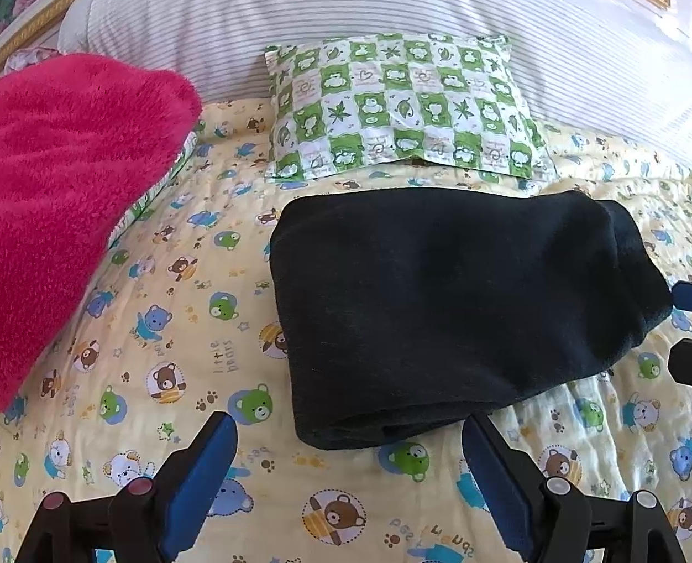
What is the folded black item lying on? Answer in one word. Bedsheet
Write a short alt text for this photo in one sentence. A folded black garment lies on a yellow bear-print sheet beside a pink blanket and a green-and-white pillow.
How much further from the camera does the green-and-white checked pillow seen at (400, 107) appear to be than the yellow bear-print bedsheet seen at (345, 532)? 22.1 cm behind.
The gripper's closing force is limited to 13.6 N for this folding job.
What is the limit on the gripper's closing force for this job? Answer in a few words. 13.6 N
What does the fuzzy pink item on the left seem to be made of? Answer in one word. Fabric
